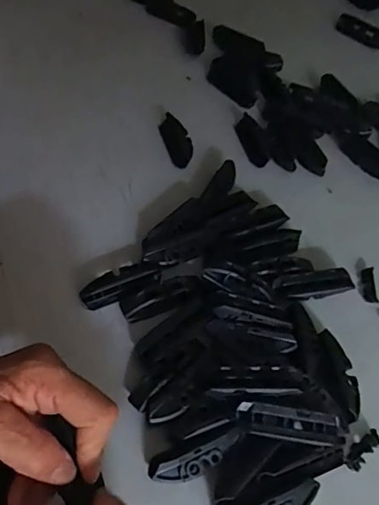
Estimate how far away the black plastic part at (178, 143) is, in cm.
50.3
